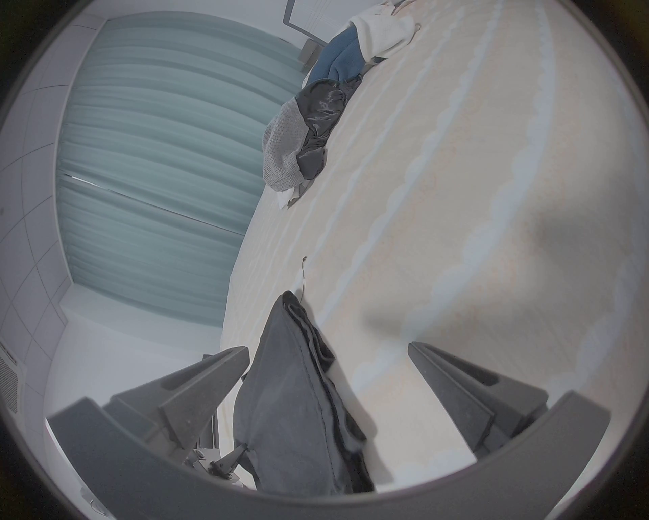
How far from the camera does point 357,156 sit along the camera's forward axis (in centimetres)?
20.1

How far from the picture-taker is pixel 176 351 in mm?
1737

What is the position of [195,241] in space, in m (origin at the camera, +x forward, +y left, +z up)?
(1.497, 1.276, 0.195)

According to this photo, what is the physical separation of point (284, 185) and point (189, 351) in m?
2.643

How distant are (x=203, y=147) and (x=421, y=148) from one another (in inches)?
64.01

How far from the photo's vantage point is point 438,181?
10.2 centimetres

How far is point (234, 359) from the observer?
75 millimetres

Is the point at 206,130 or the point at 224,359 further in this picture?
the point at 206,130

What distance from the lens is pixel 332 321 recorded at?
0.522 feet

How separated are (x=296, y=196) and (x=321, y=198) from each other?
0.347 feet

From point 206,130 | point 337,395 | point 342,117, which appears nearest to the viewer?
point 337,395

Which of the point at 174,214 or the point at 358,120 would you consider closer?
the point at 358,120

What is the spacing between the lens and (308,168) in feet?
0.950

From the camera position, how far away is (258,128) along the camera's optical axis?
1.129m

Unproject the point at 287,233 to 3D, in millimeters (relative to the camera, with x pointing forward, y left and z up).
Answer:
(347, 75, 56)

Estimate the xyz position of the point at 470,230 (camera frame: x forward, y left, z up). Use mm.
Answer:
(79, -81, 17)

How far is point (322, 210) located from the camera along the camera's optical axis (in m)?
0.242

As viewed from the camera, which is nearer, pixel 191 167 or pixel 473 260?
pixel 473 260

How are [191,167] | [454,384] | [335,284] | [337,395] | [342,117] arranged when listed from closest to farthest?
[454,384], [337,395], [335,284], [342,117], [191,167]

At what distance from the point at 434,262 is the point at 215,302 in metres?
2.494

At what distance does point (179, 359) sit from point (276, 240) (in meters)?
2.819

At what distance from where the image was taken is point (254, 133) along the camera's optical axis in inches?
44.99

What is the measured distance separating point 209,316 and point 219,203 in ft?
5.359
